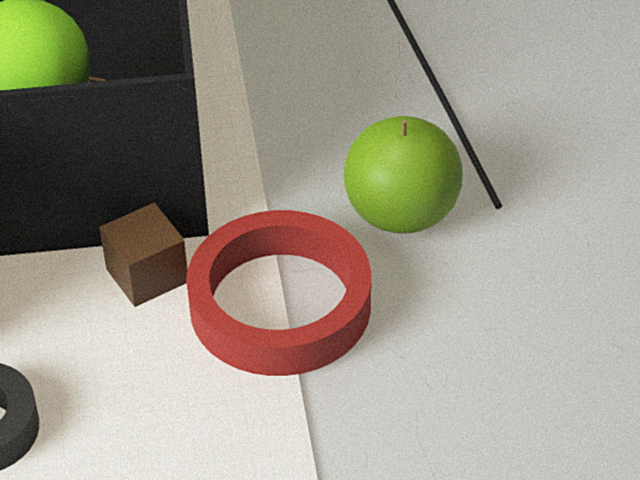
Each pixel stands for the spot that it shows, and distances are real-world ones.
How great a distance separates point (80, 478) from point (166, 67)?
313 millimetres

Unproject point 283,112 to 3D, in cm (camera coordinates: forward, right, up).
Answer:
(108.0, -2.2, 7.8)

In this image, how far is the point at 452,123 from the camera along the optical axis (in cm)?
106.7

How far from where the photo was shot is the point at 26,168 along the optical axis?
0.951m

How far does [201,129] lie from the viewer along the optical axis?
1067mm

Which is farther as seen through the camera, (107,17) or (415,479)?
(107,17)

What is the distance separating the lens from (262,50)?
1120mm

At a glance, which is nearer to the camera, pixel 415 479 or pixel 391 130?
pixel 415 479

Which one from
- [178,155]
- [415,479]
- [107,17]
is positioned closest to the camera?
[415,479]

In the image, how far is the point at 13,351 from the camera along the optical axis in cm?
94.9

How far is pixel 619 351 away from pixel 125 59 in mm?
371

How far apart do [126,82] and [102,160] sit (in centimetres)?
5.6

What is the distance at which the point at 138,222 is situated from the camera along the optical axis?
96.6 centimetres

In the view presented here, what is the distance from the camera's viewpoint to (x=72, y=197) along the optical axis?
38.23 inches

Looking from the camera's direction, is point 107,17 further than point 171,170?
Yes

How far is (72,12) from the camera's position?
114.1cm

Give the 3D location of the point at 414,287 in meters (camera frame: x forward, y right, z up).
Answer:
(0.979, 0.053, -0.026)

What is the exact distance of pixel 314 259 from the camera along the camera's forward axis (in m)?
0.990

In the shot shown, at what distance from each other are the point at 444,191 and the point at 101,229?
0.190 metres

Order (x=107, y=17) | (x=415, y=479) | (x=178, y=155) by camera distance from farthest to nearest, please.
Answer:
(x=107, y=17)
(x=178, y=155)
(x=415, y=479)

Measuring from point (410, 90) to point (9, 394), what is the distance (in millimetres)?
334

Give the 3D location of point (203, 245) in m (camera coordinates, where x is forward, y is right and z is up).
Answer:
(0.968, -0.064, -0.003)

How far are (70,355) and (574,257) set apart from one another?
0.942ft
